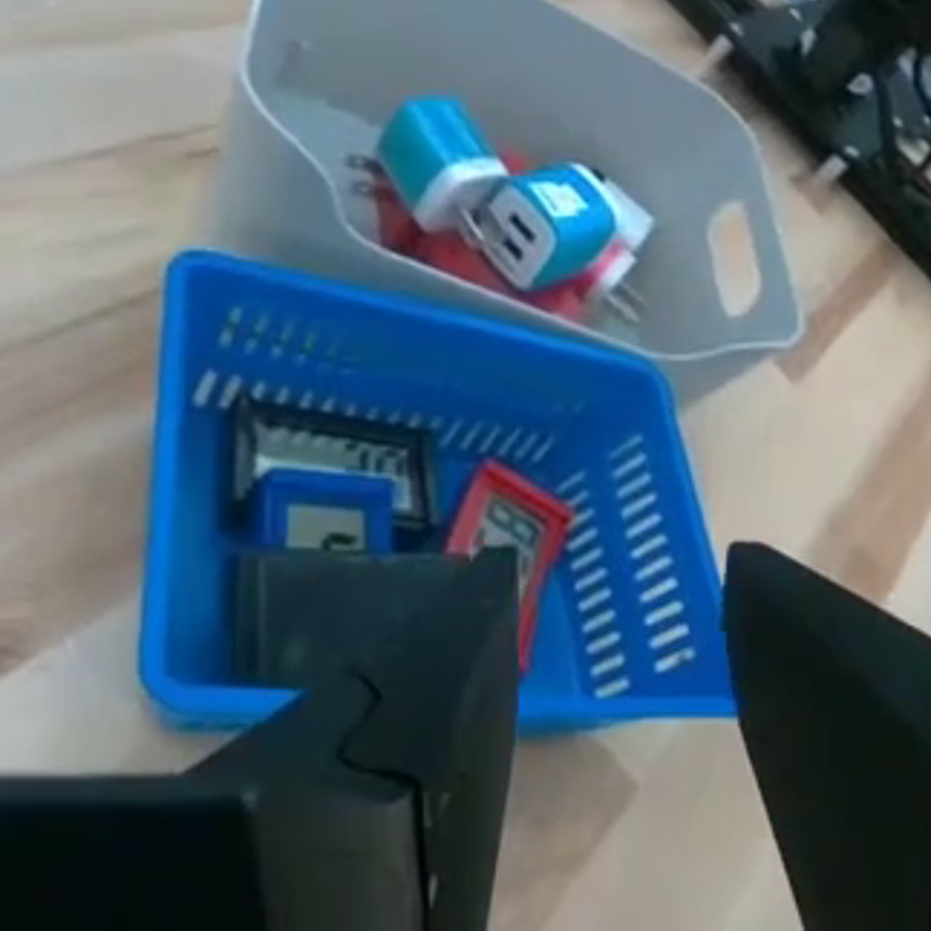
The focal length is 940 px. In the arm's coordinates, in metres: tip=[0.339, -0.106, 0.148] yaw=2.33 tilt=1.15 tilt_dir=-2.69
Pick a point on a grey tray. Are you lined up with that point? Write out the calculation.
Grey tray: at (730, 269)
Where the gripper would land, going straight down: (209, 880)
Offset right in the image: about 0.135 m
Offset up in the image: about 0.233 m
Image right, in the arm's axes = (cos(yaw), sin(yaw)) = (cos(2.33), sin(2.33)) = (-0.688, 0.725)
Image up, in the arm's axes = (-sin(yaw), cos(yaw)) = (-0.725, -0.688)
Move = offset right * image right + offset up * image up = 0.135 * (-0.688, 0.725) + 0.233 * (-0.725, -0.688) = (-0.262, -0.062) m
Goal = tip + move = (0.339, -0.106) + (-0.262, -0.062) = (0.077, -0.168) m
Length of the move = sqrt((-0.262)^2 + (-0.062)^2) = 0.269 m
Lined up (within 0.02 m)? 0.269 >= 0.02, so no
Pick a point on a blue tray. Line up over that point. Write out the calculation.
Blue tray: at (626, 586)
Where the gripper would land, going straight down: (209, 880)
Offset right in the image: about 0.096 m
Offset up in the image: about 0.090 m
Image right, in the arm's axes = (cos(yaw), sin(yaw)) = (cos(2.33), sin(2.33)) = (-0.688, 0.725)
Image up, in the arm's axes = (-sin(yaw), cos(yaw)) = (-0.725, -0.688)
Move = offset right * image right + offset up * image up = 0.096 * (-0.688, 0.725) + 0.090 * (-0.725, -0.688) = (-0.131, 0.008) m
Goal = tip + move = (0.339, -0.106) + (-0.131, 0.008) = (0.208, -0.098) m
Length of the move = sqrt((-0.131)^2 + 0.008^2) = 0.131 m
Lined up to begin with (within 0.02 m)? 0.131 >= 0.02, so no
